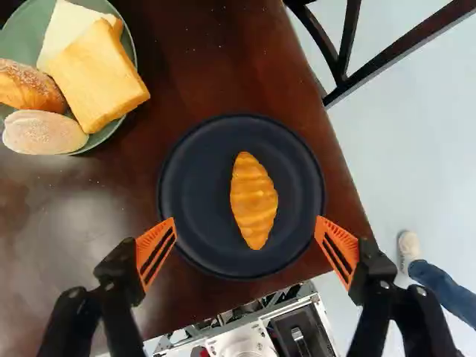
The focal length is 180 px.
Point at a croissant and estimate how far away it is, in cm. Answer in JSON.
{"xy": [253, 195], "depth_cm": 24.0}
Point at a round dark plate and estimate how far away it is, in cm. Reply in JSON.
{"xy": [195, 175], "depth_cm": 28.3}
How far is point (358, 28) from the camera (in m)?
0.900
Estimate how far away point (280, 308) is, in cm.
51.5
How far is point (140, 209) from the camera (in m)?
0.296
